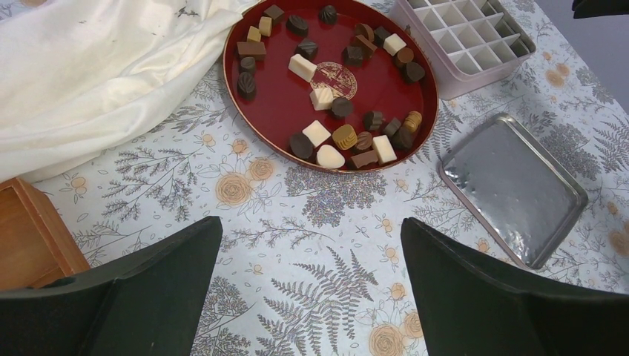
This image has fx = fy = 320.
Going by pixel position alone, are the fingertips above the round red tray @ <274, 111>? No.
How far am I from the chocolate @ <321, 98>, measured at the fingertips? Around 29 centimetres, I'd say.
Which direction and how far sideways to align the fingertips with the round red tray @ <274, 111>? Roughly 5 centimetres to the left.
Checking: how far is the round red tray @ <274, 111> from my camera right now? Close to 41 centimetres.
